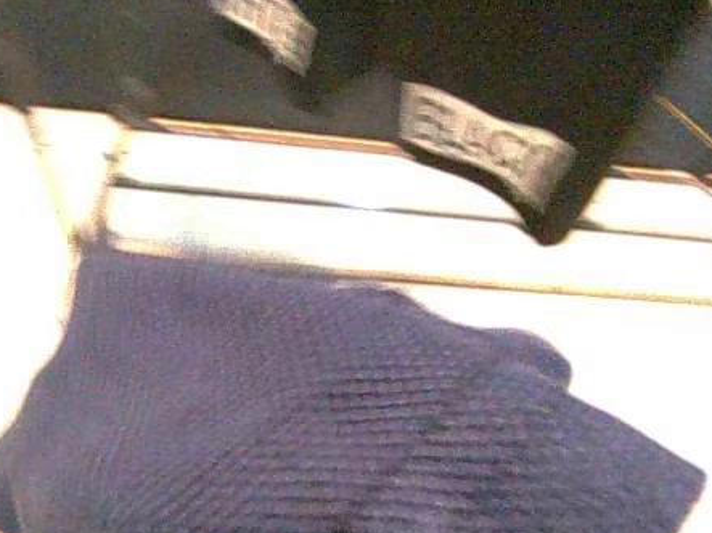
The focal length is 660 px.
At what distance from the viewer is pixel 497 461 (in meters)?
0.071

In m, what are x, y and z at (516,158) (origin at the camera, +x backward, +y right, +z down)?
(-0.470, 0.111, -0.074)

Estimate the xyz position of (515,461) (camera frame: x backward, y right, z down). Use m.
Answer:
(-0.071, 0.017, 0.021)

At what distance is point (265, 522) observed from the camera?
6.5 cm

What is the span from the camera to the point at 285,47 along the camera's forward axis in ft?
1.764

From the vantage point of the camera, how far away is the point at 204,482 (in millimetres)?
69

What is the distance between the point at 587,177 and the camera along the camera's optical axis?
1.478ft

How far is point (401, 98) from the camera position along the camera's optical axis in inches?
19.93

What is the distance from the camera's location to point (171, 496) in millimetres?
69

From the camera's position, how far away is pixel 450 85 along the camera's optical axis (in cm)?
46.7

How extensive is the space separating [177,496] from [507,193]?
45.3cm

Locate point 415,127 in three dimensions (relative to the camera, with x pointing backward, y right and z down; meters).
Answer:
(-0.511, 0.045, -0.104)

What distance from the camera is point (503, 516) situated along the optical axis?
69 millimetres
